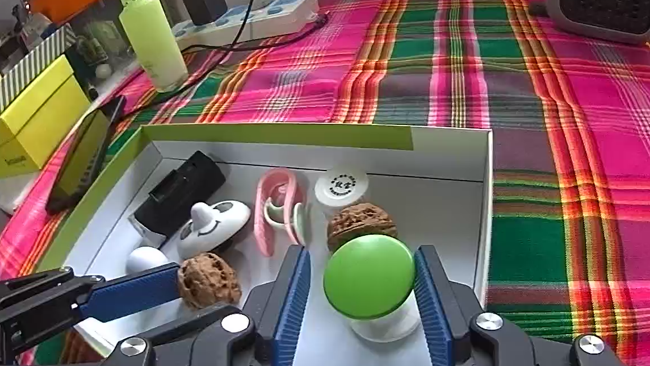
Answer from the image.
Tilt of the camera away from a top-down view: 45 degrees
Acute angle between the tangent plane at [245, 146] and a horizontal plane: 86 degrees
